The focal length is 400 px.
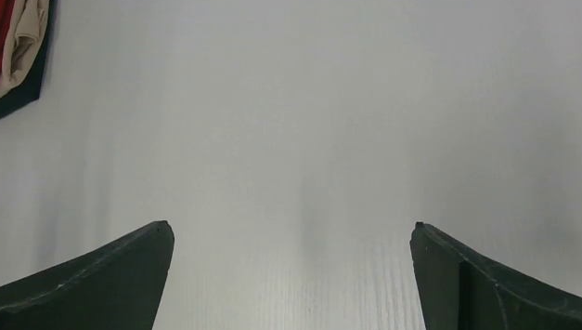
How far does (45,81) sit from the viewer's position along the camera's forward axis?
570mm

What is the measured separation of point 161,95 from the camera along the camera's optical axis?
0.41m

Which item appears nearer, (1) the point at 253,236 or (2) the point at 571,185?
(2) the point at 571,185

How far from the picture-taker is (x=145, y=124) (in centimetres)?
41.3

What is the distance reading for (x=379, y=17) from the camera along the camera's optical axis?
0.919 feet

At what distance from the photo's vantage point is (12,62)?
1.794 feet

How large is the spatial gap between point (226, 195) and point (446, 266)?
0.24 metres

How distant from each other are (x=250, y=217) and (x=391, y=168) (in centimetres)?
11.7

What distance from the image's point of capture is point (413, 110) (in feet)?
0.82

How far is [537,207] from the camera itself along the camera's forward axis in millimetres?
201

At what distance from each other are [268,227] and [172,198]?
115 mm

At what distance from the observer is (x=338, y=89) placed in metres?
0.29

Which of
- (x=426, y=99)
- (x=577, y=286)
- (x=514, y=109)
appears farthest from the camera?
(x=426, y=99)

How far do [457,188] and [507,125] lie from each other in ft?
0.14

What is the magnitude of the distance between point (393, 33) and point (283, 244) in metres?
0.16

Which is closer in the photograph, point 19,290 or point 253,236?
point 19,290

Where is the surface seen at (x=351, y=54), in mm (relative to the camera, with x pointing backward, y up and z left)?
(-286, 78, -43)

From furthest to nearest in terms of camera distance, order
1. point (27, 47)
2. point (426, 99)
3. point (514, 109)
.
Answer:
1. point (27, 47)
2. point (426, 99)
3. point (514, 109)

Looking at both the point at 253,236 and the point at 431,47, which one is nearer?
the point at 431,47

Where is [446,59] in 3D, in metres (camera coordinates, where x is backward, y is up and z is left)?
(-0.246, 0.065, -0.097)

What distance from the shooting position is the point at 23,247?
512mm

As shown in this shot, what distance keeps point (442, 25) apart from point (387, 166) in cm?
9.5

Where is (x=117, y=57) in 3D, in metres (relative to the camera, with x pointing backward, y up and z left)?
(-0.470, 0.124, 0.200)
